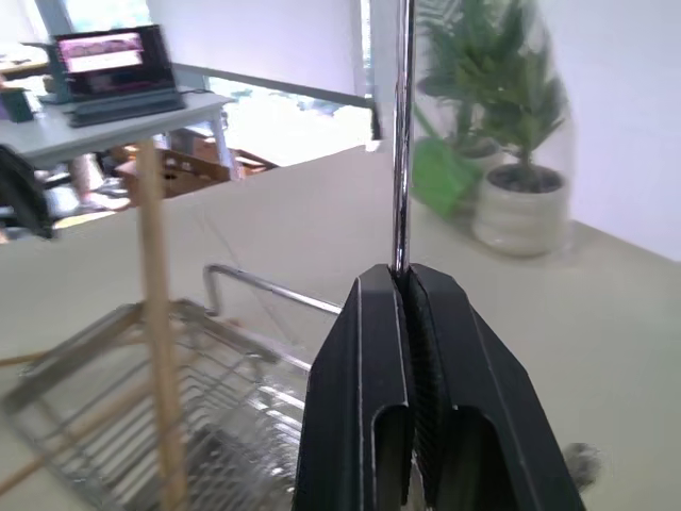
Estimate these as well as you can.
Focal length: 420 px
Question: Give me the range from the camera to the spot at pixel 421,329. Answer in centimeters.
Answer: 7.1 cm

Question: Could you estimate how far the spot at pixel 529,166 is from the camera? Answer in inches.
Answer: 18.8 in

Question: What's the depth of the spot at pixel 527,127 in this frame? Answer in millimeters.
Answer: 457 mm

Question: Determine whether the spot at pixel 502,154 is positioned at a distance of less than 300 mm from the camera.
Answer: No

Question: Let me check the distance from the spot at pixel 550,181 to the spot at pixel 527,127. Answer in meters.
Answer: 0.084 m

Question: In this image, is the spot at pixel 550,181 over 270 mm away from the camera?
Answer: Yes

